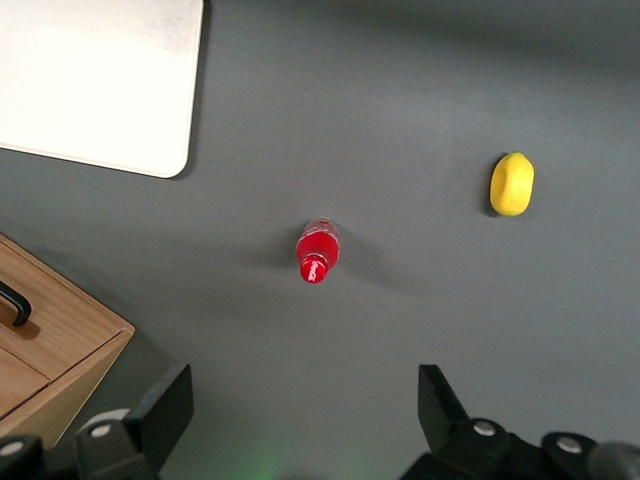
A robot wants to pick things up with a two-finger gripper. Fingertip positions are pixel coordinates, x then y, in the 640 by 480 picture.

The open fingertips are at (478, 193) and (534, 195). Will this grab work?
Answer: Yes

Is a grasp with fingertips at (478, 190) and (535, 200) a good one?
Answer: Yes

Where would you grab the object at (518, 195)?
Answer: [[480, 196], [534, 186]]

